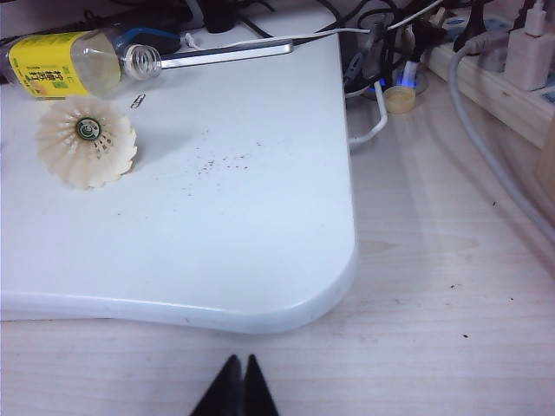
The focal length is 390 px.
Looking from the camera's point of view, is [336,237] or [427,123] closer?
[336,237]

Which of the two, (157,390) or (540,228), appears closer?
(157,390)

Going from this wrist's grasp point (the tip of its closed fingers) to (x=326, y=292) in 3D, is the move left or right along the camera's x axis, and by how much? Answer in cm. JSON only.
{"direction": "right", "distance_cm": 3.0}

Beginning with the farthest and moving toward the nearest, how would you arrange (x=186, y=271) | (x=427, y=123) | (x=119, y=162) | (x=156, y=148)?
(x=427, y=123) → (x=156, y=148) → (x=119, y=162) → (x=186, y=271)

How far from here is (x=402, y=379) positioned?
0.676 ft

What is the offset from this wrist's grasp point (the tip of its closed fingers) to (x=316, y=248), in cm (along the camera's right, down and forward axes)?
(2.7, -1.5, 10.9)

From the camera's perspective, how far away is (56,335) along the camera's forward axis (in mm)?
262

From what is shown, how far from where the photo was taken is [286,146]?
0.280 metres

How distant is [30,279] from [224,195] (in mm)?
118

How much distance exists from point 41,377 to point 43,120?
163 millimetres

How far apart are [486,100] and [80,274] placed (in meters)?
0.357

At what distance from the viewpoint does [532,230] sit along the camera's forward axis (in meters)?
0.263

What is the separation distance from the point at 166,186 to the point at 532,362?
0.236m

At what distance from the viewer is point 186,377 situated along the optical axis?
0.742 feet

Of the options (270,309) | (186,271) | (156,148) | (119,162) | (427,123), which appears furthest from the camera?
(427,123)

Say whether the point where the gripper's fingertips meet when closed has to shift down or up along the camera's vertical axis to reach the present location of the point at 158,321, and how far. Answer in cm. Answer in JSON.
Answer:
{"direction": "down", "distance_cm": 2.1}

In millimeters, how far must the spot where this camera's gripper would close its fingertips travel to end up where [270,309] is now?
87

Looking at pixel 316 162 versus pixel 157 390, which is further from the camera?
pixel 316 162

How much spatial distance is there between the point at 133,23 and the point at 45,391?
373 mm

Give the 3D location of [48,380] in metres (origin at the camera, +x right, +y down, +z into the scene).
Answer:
(-0.141, 0.105, 0.238)

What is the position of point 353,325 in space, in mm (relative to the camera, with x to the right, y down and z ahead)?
(42, 70, 233)

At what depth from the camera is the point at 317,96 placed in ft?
1.077

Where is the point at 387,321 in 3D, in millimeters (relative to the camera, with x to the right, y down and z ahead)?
(61, 67, 232)

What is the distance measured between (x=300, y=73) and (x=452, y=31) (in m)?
0.176

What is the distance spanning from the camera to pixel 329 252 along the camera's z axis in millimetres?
202

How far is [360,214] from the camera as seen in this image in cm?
30.2

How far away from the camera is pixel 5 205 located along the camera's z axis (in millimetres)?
282
